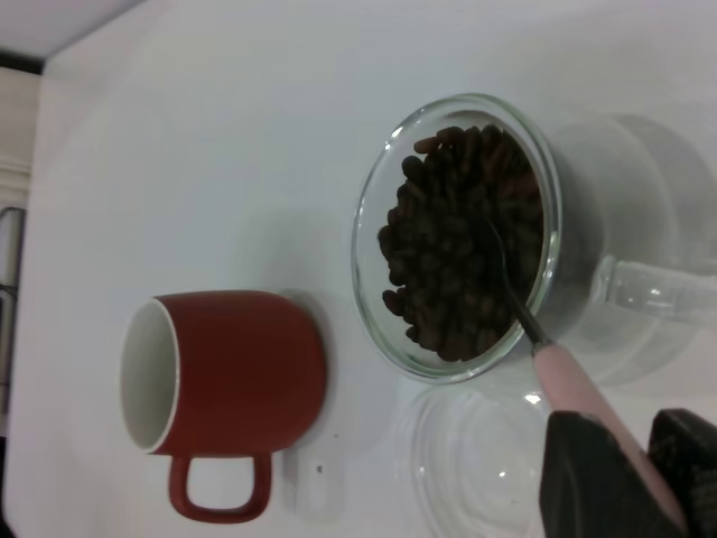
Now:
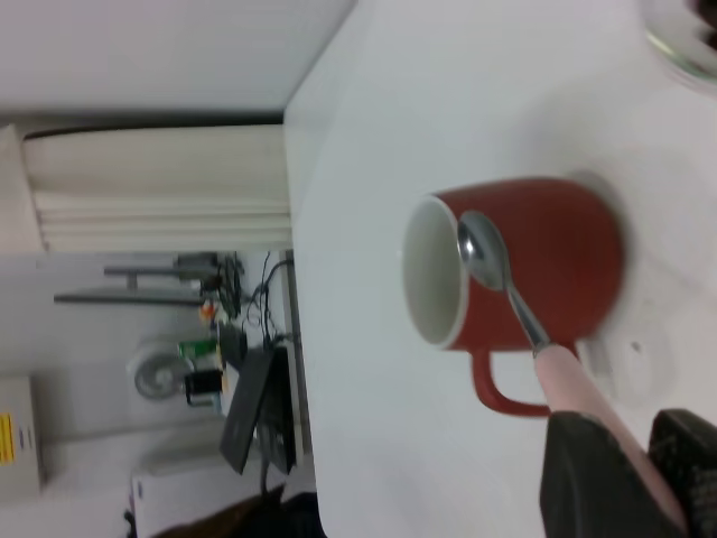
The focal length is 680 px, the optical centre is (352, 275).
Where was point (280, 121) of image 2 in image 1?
[38, 72]
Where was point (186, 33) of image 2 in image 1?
out of view
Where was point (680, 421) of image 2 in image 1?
on the gripper
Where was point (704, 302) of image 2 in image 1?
[376, 455]
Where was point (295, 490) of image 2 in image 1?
out of view
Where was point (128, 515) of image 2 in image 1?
out of view
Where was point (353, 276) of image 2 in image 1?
[86, 277]
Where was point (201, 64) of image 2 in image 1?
out of view
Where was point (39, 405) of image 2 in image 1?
out of view
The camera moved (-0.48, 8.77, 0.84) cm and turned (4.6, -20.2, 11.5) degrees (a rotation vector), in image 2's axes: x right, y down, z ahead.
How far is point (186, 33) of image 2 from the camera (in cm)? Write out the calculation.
Same point in image 1: out of view, so can't triangulate
Estimated depth ≈ 73.0 cm
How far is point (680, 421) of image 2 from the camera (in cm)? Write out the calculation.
Same point in image 1: it moves with the camera, so can't triangulate
Estimated depth ≈ 11.6 cm
